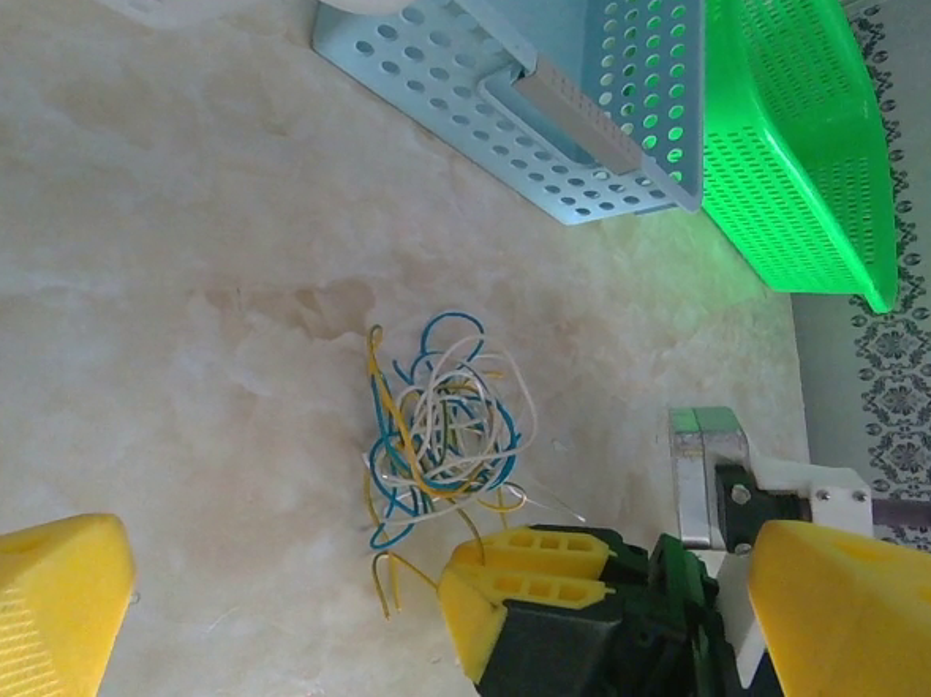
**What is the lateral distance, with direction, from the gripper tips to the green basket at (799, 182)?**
0.244 metres to the right

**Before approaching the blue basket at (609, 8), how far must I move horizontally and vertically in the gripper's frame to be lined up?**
0.115 metres to the right, then 0.080 metres up

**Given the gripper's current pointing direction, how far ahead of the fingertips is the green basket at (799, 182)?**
0.352 metres

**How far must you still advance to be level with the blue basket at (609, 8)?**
0.405 metres

